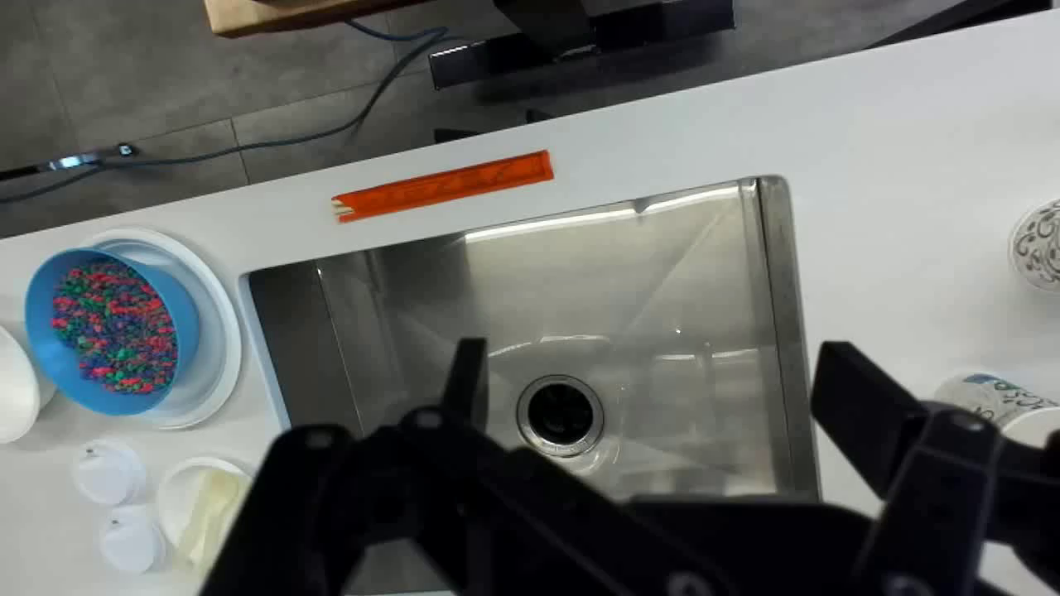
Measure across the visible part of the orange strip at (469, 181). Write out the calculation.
Physical size ~ 22.7 cm
Opposite edges: (334, 210), (550, 164)
Size in pixels = sqrt((550 - 334)**2 + (210 - 164)**2) = 221 px
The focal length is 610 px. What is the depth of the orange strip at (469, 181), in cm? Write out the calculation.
Depth = focal length * physical size / size in pixels = 610 * 22.7 / 221 = 62.7 cm
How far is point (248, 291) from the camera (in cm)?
67.1
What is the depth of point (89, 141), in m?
1.656
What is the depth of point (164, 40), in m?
1.550
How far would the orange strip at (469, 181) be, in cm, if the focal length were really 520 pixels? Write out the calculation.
Depth = focal length * physical size / size in pixels = 520 * 22.7 / 221 = 53.4 cm
